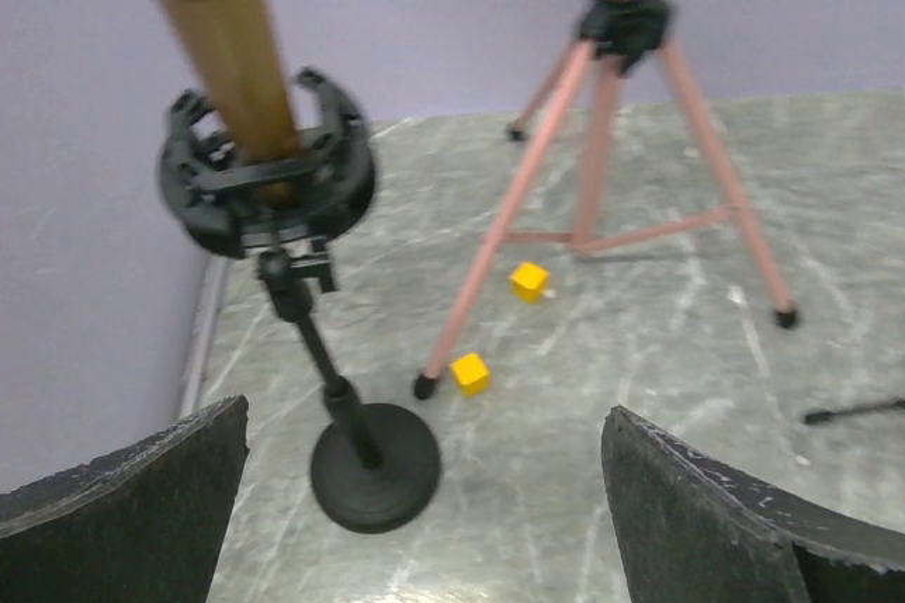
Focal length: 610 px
Relative to the gripper, is the microphone @ (233, 63) on the right or the left in this photo?

left

Is it true that advancing the gripper 20 centimeters would make its fingertips overshoot the mount @ (264, 169)? Answer yes or no.

Yes

To avoid the mount @ (264, 169), does the gripper go right or left?

right

